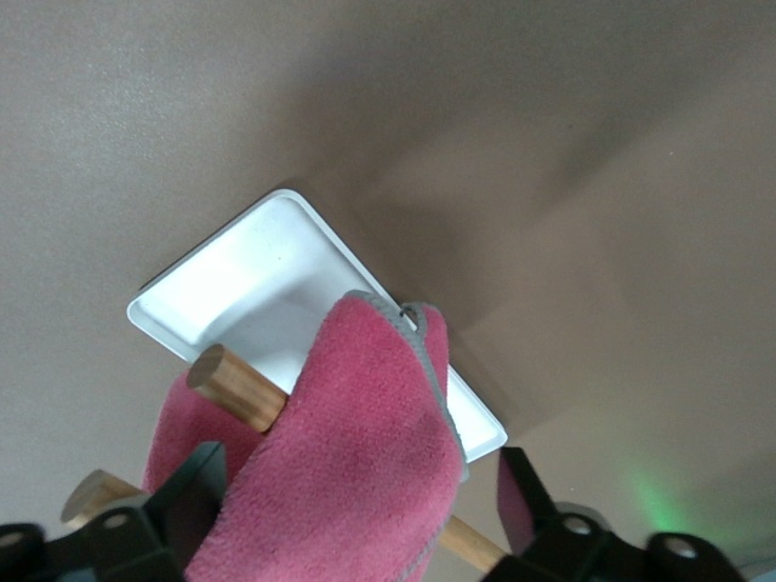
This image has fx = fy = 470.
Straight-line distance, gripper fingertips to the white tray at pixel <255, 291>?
Estimated at 112 millimetres.
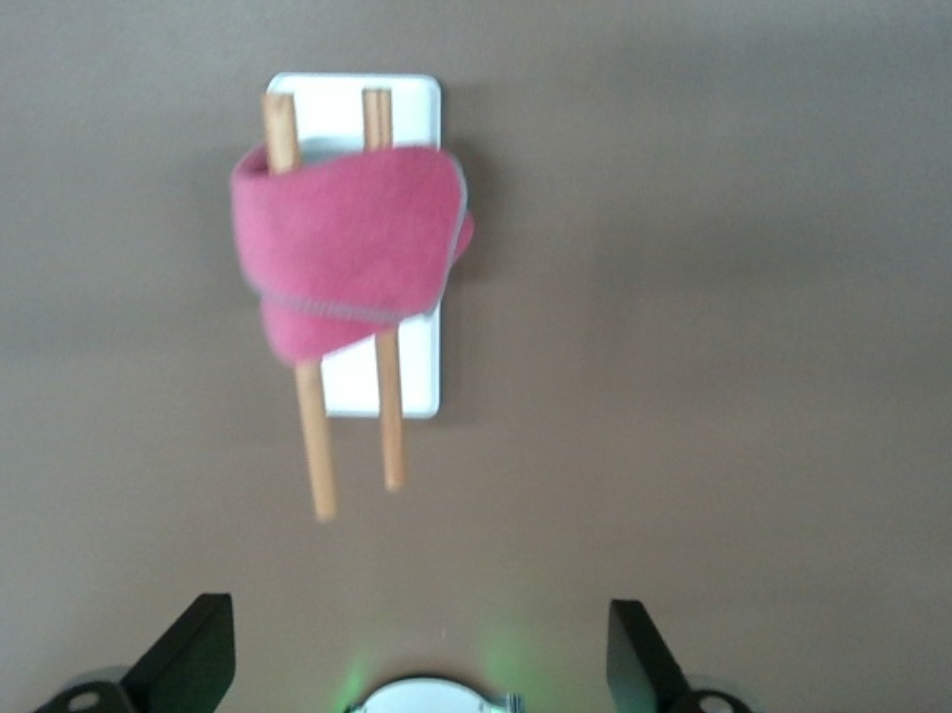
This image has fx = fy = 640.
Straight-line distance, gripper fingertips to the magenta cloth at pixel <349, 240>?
Estimated at 206 millimetres.
